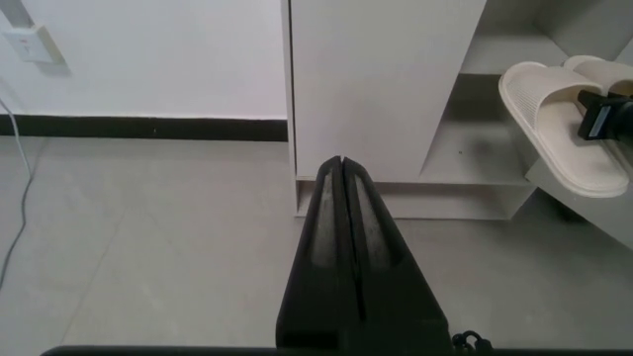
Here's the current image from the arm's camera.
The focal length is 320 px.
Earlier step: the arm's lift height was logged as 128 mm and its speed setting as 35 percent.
[request] How far do you reckon the floor at <148, 246> is from the surface at <575, 311>? No need to be exact.
[reply] 839 millimeters
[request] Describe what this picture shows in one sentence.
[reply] A closed black gripper points over a light grey floor toward a white shelf unit, while another black gripper on the right holds a pair of off-white slippers.
[request] Camera-wise, the surface at <465, 153> or the surface at <229, 175>, which is closer?
[reply] the surface at <465, 153>
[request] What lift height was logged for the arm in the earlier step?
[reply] The logged lift height was 128 mm.
[request] how far away is the surface at <564, 285> from the camera in this shot
No need to be exact.
[reply] 626 millimeters
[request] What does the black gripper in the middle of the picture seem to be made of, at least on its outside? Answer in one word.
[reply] Plastic
[request] Okay, the floor at <148, 246> versus the surface at <140, 142>: which one's closer to the camera?
[reply] the floor at <148, 246>
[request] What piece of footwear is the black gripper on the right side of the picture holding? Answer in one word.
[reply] Slippers
